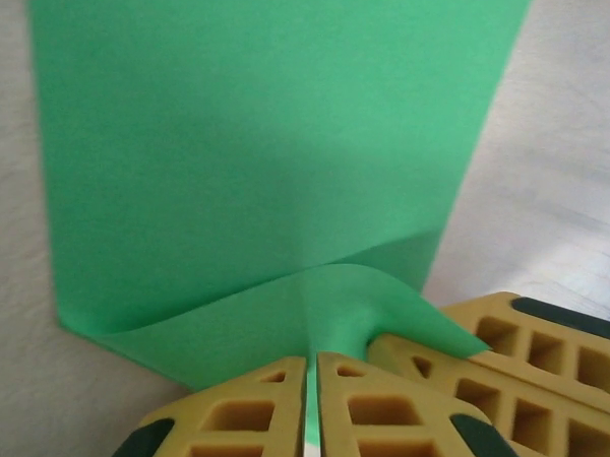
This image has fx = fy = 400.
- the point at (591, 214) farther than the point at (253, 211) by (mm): 163
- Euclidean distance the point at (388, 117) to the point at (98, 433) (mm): 82
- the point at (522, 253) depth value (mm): 179
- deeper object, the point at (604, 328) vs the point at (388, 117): point at (604, 328)
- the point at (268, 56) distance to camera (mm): 61
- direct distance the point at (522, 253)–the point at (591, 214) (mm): 94
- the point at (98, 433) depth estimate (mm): 69
